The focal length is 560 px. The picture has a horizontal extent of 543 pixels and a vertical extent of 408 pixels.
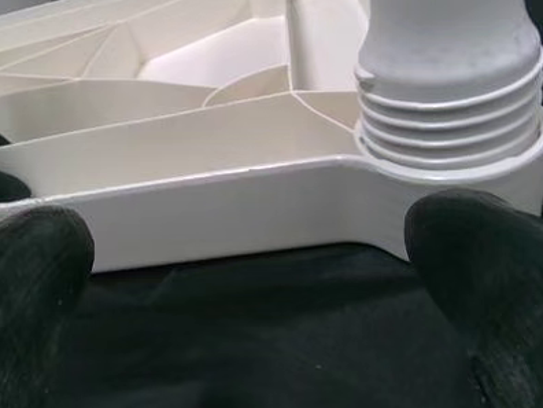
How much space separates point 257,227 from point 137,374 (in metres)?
0.057

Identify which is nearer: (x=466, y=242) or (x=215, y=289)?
(x=466, y=242)

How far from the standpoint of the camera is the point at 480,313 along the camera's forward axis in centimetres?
8.5

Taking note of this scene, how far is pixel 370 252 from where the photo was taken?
0.175 metres

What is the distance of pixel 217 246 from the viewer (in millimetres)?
181

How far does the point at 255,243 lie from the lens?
0.593 feet

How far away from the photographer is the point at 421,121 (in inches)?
5.46

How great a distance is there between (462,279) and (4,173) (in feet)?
0.572

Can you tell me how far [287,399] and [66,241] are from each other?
88mm

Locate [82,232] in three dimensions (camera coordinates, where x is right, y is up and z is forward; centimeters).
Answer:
(-3.3, -0.5, 9.5)

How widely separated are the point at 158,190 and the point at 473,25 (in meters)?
0.095

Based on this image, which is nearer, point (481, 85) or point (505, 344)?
point (505, 344)

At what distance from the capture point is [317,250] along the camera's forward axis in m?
0.180

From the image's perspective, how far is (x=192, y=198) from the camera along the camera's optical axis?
0.550 feet

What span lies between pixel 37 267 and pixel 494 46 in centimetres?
11.0

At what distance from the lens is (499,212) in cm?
8.7

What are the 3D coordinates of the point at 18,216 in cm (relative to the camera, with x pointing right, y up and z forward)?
(-4.5, -0.2, 9.4)

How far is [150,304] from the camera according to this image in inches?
6.95

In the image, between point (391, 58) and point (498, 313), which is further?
point (391, 58)

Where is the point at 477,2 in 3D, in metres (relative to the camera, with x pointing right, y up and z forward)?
(0.046, 0.045, 0.126)

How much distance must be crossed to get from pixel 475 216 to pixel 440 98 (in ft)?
0.179
